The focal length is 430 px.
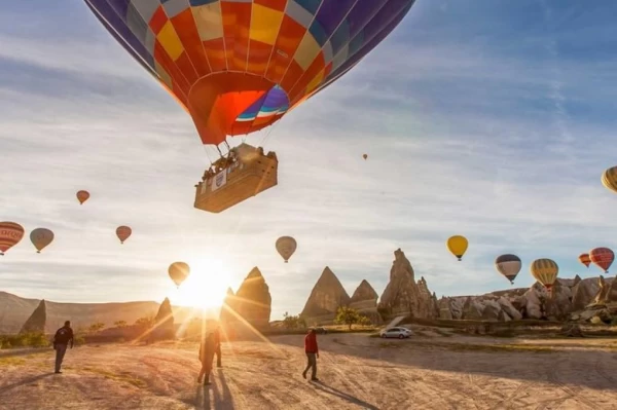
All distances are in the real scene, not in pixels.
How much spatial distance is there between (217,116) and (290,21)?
4.40m

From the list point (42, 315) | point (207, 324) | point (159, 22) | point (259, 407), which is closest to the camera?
point (259, 407)

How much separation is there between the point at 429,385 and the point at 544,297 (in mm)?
69165

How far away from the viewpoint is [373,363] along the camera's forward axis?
17.3 meters

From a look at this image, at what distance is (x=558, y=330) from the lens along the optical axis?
34.4 meters

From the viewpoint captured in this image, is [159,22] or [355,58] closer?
[159,22]

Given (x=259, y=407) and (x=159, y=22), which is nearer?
(x=259, y=407)

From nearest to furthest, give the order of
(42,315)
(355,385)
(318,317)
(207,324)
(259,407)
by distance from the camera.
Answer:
1. (259,407)
2. (355,385)
3. (207,324)
4. (42,315)
5. (318,317)

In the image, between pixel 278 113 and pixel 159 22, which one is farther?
pixel 278 113

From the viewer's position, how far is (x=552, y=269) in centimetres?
5181

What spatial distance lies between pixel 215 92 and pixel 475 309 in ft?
218

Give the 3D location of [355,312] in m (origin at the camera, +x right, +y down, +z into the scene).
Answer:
(4.85, 11.20, 45.06)

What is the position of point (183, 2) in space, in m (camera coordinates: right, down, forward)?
(-4.28, -6.95, 14.89)

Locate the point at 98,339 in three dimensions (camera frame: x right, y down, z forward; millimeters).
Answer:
(-15872, 10167, 32781)

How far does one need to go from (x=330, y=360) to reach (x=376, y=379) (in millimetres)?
5308

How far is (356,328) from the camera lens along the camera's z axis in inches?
1571

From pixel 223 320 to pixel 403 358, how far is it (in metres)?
39.8

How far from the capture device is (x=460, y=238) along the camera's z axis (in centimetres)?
4969

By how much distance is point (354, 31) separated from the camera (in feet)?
56.4

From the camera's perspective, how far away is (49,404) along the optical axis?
9164mm

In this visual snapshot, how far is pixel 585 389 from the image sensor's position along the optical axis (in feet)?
37.1

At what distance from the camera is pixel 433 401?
402 inches

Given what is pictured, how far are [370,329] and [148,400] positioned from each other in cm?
3101
